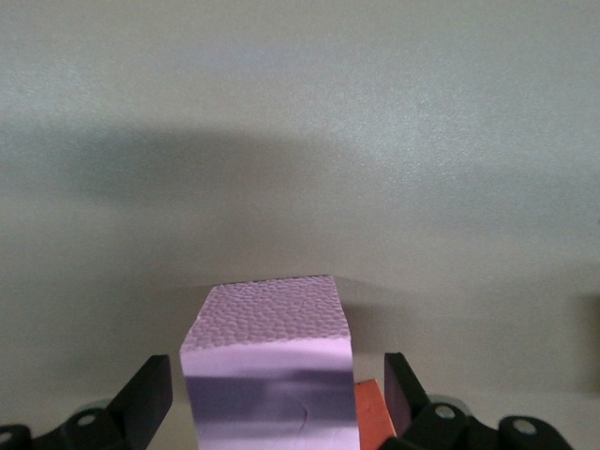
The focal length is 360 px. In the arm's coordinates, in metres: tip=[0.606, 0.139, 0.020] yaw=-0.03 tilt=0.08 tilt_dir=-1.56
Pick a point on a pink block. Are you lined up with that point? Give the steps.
Pink block: pixel (268, 366)
Where the gripper would land: (278, 358)
Gap right in the image ≈ -0.001 m
Gap up in the image ≈ 0.021 m (measured parallel to the ground, though from here the point appears below the landing spot)
Image right, in the arm's axes = (cos(yaw), sin(yaw)) = (cos(-0.03), sin(-0.03)) = (1.000, -0.030)
Image up, in the arm's axes = (-sin(yaw), cos(yaw)) = (0.030, 1.000)
Move = gap right * image right + gap up * image up = -0.001 * (1.000, -0.030) + 0.021 * (0.030, 1.000) = (0.000, 0.021) m
Goal = tip + move = (0.606, 0.139) + (0.000, 0.021) = (0.606, 0.160) m
Length of the move = sqrt(0.000^2 + 0.021^2) = 0.021 m
Lined up (within 0.02 m)? 0.021 >= 0.02, so no
